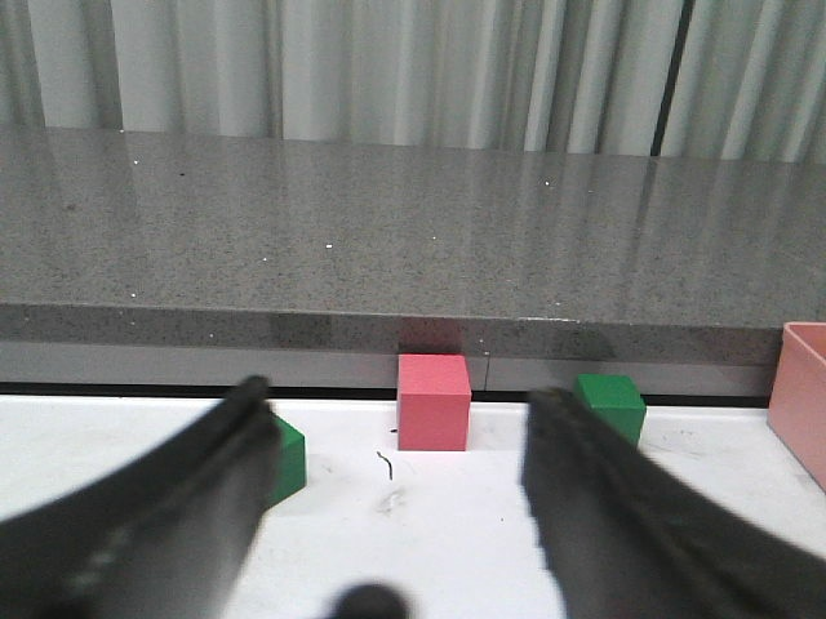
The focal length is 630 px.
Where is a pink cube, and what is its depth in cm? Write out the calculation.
Pixel: (434, 383)
Endpoints: (434, 355), (434, 449)
Span in the image = 449 - 355 = 94 px
Real span ~ 8.1 cm
Depth = focal length * real span / span in the image = 630 * 8.1 / 94 = 54.3 cm
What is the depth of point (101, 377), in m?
0.593
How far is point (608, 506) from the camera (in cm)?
8.7
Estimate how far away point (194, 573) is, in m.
0.085
